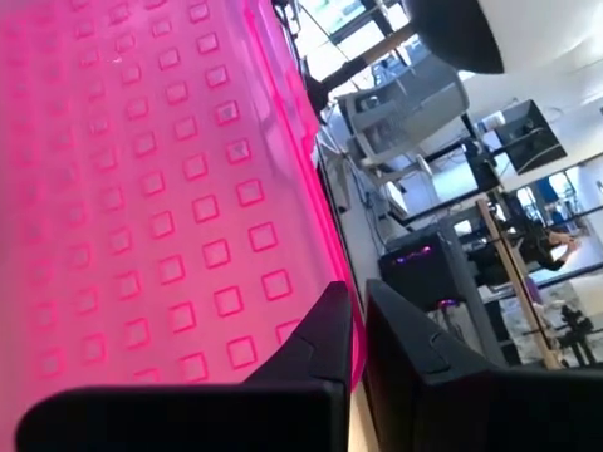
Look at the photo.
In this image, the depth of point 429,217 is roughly 3508 millimetres.
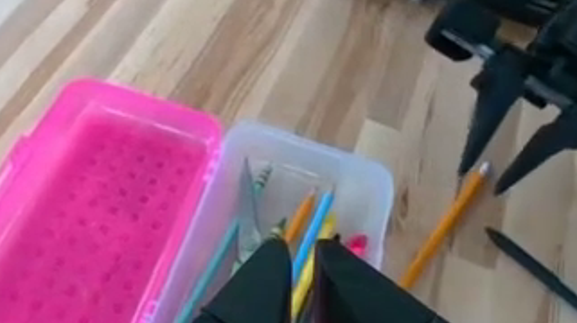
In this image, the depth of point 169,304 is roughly 374 millimetres.
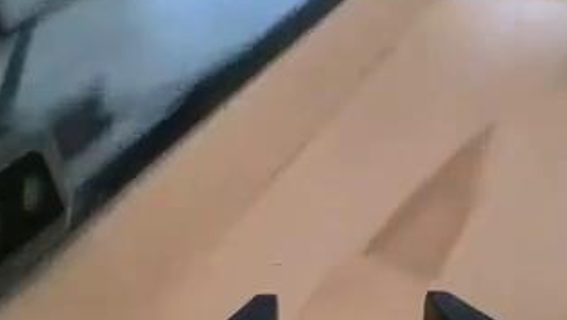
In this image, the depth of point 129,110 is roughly 293 millimetres.
